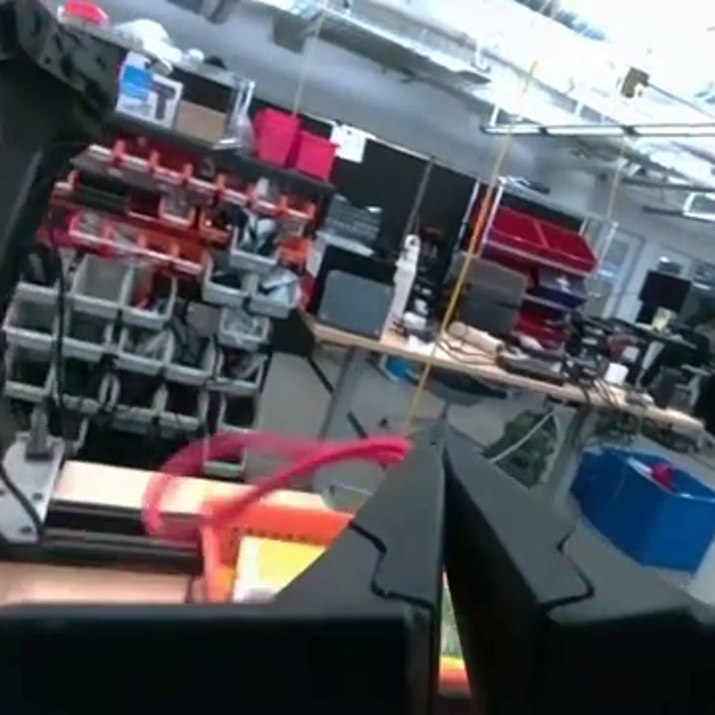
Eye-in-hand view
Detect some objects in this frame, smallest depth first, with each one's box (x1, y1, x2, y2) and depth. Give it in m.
- gray storage bin: [2, 302, 58, 354]; 2.051 m
- gray storage bin: [70, 254, 133, 320]; 2.095 m
- gray storage bin: [201, 260, 254, 308]; 2.163 m
- gray storage bin: [115, 328, 175, 375]; 2.189 m
- gray storage bin: [248, 274, 302, 320]; 2.192 m
- gray storage bin: [121, 264, 177, 330]; 2.193 m
- gray storage bin: [218, 308, 272, 352]; 2.204 m
- gray storage bin: [165, 338, 220, 385]; 2.209 m
- red storage bin: [254, 109, 300, 167]; 2.239 m
- gray storage bin: [207, 350, 266, 395]; 2.260 m
- gray storage bin: [155, 385, 209, 431]; 2.284 m
- red storage bin: [292, 131, 338, 181]; 2.285 m
- wooden workbench: [306, 318, 703, 506]; 2.573 m
- black monitor: [640, 270, 691, 312]; 4.673 m

